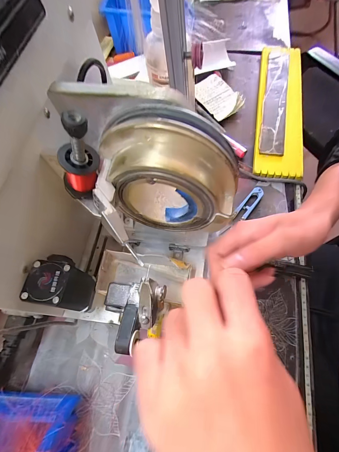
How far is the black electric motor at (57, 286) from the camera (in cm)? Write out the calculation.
Edge pixels: (25, 278), (95, 291)
Actual span ≈ 7.6 cm
Apparent span = √((95 - 25)² + (291 - 278)²) = 71 px
Focal length ≈ 220 px
Depth = focal length · actual span / apparent span = 220 · 7.6 / 71 = 23.5 cm
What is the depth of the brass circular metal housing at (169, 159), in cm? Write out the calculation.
Edge pixels: (101, 157), (237, 158)
Actual span ≈ 11.5 cm
Apparent span = √((237 - 101)² + (158 - 157)²) = 136 px
Depth = focal length · actual span / apparent span = 220 · 11.5 / 136 = 18.6 cm
